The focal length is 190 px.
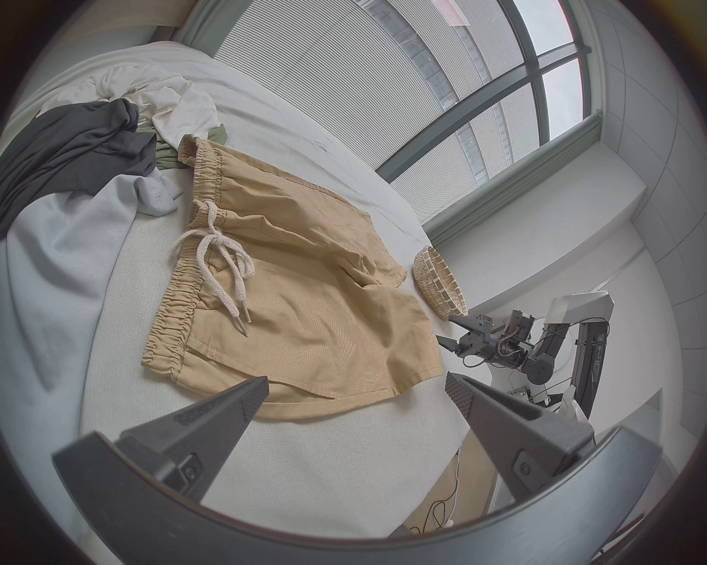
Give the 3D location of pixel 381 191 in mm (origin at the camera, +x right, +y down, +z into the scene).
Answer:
(151, -468, 918)

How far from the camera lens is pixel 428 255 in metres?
0.540

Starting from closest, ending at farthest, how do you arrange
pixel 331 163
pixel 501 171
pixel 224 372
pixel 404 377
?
pixel 224 372 → pixel 404 377 → pixel 331 163 → pixel 501 171

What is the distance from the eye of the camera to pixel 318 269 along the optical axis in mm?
275

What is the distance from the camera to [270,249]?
0.223 metres

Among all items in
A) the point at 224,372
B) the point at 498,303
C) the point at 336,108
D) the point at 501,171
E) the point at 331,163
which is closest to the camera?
the point at 224,372

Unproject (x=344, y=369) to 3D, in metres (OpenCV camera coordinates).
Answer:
(-0.010, 0.109, 0.226)

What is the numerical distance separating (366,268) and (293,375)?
207 millimetres

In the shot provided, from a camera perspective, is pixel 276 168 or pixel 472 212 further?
pixel 472 212

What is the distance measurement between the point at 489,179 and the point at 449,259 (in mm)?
909

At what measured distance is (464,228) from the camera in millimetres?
1742

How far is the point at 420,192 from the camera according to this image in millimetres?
1497

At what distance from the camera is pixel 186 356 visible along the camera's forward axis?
107mm

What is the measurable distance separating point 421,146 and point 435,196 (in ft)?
1.758

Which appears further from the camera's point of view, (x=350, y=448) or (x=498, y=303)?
(x=498, y=303)

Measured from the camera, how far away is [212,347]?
0.415ft

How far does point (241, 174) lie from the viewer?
173 mm

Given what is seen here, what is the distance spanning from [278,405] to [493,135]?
6.441 ft

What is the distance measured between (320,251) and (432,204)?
1732mm

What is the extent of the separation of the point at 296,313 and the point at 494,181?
2.008 m

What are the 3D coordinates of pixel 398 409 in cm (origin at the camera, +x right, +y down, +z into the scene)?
(7.1, 19.5, 25.3)

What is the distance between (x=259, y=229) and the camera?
195mm

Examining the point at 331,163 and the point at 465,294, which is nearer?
the point at 331,163
